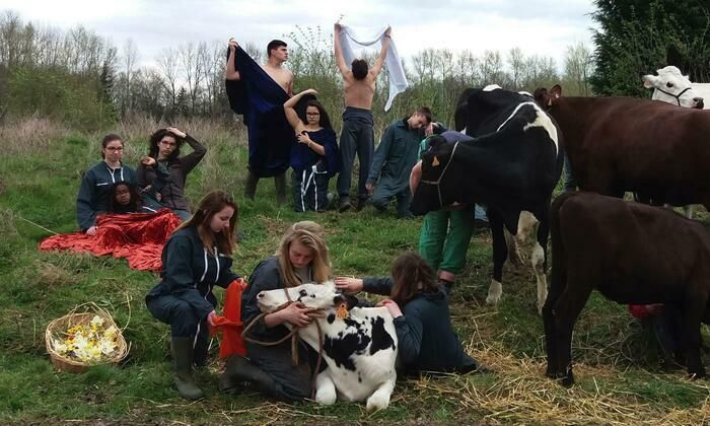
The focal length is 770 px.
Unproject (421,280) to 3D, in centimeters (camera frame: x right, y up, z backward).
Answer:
(45, -45, -514)

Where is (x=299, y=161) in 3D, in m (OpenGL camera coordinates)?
(-0.75, 0.69, -10.33)

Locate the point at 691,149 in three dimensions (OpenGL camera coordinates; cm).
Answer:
(327, 62, -746)

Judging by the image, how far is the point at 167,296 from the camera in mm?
5168

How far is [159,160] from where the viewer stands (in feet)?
29.1

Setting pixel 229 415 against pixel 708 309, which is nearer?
pixel 229 415

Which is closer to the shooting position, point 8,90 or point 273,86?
point 273,86

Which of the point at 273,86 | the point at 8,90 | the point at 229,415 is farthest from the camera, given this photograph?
the point at 8,90

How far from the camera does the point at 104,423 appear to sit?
439 centimetres

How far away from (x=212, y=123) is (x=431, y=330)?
46.5 ft

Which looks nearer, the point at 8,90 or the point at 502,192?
the point at 502,192

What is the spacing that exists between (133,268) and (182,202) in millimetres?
1517

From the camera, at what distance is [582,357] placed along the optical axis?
20.9 feet

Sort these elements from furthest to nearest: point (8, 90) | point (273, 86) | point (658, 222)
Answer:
1. point (8, 90)
2. point (273, 86)
3. point (658, 222)

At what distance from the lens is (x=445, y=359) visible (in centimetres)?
520

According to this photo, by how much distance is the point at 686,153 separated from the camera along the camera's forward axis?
296 inches

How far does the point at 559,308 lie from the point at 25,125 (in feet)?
46.8

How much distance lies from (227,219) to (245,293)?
0.56m

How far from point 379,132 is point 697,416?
10.8m

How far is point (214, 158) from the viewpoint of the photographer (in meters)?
12.9

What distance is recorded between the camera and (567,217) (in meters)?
5.21

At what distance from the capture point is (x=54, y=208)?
10273 millimetres

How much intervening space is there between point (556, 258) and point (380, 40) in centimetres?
607
